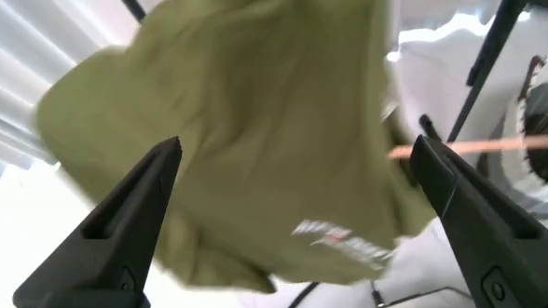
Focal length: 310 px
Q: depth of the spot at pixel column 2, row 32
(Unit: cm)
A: 113cm
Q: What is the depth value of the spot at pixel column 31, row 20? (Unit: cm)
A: 112cm
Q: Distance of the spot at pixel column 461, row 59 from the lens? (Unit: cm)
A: 144cm
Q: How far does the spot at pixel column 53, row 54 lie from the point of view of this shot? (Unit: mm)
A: 1249mm
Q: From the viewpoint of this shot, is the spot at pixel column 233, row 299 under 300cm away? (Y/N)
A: Y
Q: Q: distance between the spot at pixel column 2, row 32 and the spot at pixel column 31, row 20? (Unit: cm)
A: 12cm
